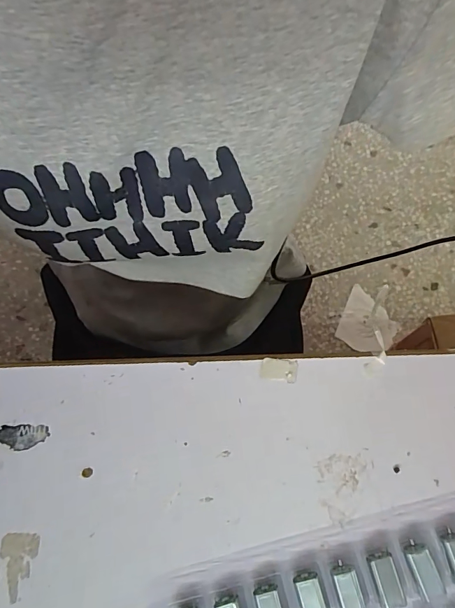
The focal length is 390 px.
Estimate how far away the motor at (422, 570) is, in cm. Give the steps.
Edges: (410, 539), (436, 597)
True span: about 3.8 cm
Span in the image = sqrt((436 - 410)^2 + (597 - 539)^2) = 64 px
Depth = focal length * true span / span in the image = 390 * 3.8 / 64 = 23.2 cm
